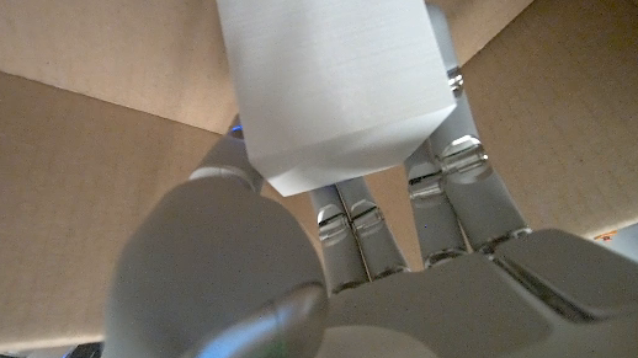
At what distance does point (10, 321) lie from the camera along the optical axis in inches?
4.47

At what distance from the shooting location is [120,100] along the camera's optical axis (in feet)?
0.614

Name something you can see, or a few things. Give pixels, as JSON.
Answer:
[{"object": "white cube", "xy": [328, 73]}]

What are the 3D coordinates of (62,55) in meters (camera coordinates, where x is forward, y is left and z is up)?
(0.158, 0.141, 0.061)

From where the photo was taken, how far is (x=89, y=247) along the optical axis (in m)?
0.141

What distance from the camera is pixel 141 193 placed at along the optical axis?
0.170 metres

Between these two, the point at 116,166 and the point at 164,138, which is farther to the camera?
the point at 164,138

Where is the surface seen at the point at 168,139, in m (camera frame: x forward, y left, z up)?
(0.199, 0.107, 0.025)

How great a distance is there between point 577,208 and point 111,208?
25.8 centimetres

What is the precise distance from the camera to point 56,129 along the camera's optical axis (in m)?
0.161

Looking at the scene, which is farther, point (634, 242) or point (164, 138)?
point (634, 242)

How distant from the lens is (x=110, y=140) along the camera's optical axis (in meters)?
0.175

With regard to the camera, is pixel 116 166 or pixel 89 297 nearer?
pixel 89 297

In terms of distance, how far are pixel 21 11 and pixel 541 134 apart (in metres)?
0.280

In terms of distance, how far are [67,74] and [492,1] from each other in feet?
0.838

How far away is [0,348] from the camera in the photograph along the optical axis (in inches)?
4.31

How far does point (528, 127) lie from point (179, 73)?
22.0 cm

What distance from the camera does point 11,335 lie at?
112mm
